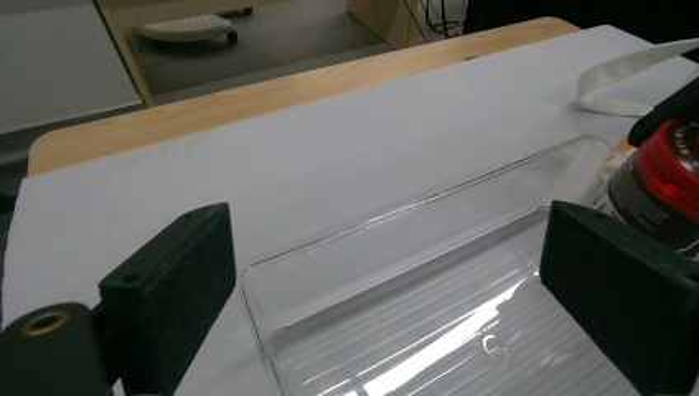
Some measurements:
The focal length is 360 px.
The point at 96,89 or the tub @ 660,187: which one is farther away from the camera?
point at 96,89
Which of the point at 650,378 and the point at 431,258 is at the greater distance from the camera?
point at 431,258
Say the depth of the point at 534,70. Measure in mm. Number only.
464
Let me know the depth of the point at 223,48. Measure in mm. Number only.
1708
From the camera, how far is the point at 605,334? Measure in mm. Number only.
74
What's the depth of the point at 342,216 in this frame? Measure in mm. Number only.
293
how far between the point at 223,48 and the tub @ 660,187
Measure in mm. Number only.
1858
